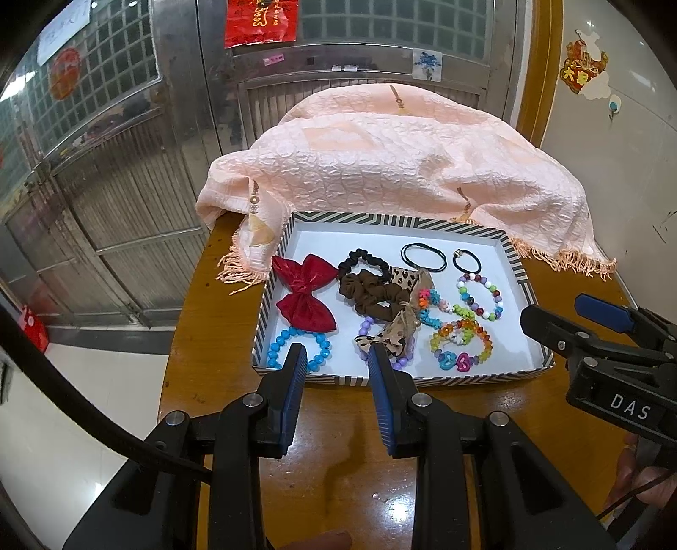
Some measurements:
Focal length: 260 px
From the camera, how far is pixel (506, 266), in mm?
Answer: Close to 334 mm.
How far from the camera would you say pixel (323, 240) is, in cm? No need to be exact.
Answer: I'd estimate 37 cm.
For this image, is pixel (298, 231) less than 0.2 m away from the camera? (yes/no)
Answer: No
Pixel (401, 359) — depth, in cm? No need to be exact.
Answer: 25 cm from the camera.
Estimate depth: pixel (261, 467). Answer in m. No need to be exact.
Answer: That's 0.19 m.
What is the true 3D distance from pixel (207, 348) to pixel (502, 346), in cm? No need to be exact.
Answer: The distance is about 35 cm.
